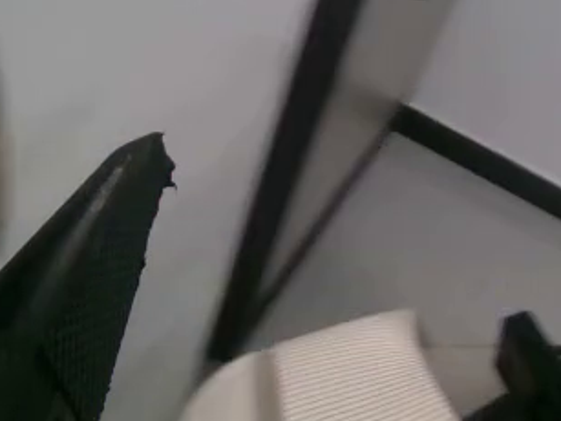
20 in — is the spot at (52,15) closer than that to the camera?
Yep.

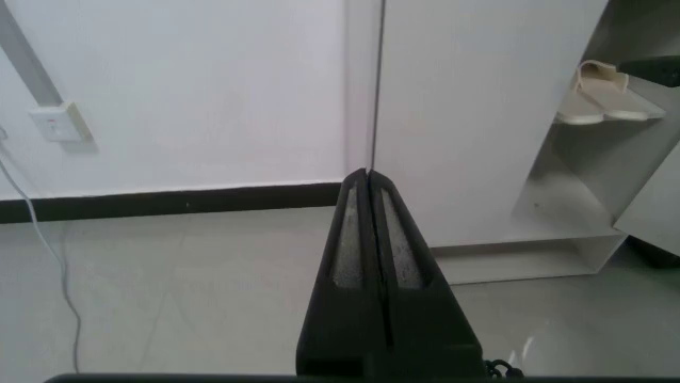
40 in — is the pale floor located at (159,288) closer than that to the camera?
Yep.

